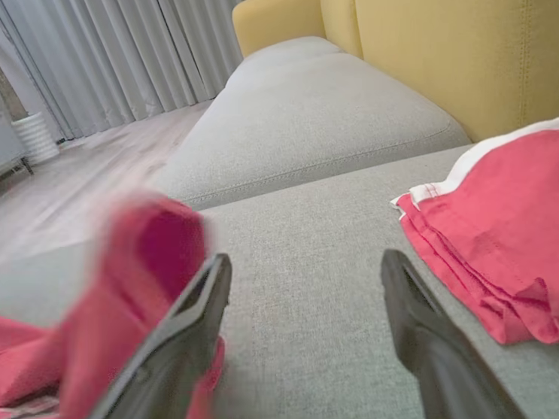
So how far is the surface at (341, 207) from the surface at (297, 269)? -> Roughly 3.6 inches in a straight line.
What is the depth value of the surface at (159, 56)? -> About 138.5 inches.
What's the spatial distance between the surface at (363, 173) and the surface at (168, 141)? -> approx 94.8 inches
